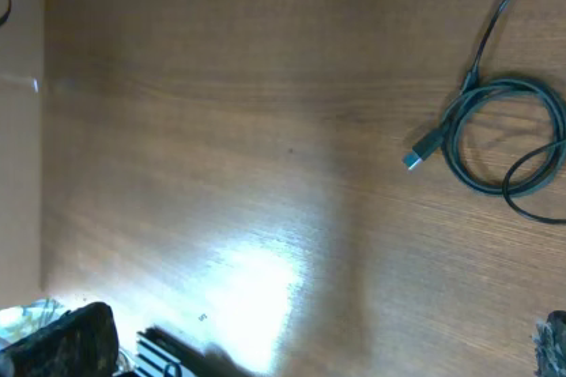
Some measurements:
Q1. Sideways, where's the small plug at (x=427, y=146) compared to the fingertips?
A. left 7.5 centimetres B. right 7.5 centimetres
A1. B

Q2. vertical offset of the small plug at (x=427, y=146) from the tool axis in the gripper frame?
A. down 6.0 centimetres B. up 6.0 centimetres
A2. A

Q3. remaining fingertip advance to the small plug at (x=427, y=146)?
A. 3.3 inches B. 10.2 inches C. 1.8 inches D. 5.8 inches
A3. B

